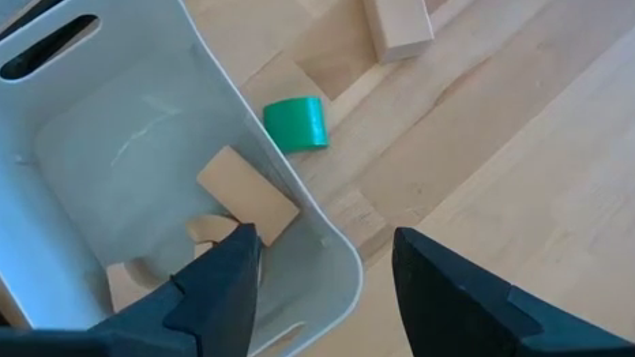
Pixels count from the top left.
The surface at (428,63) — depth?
29.4 cm
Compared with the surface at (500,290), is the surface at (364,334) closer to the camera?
no
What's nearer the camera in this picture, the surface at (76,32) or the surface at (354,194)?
the surface at (76,32)
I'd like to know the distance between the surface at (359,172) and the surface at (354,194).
1.4 cm
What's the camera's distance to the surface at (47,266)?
21.9 cm
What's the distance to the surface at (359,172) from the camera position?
28.5 cm
